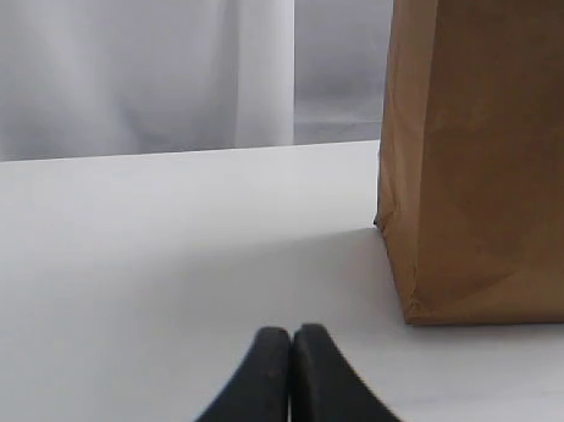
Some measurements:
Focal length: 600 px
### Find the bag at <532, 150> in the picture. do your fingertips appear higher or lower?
lower

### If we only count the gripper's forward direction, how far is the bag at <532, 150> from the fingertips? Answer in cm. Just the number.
22

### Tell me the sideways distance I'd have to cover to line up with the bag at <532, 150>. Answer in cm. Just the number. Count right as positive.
+13

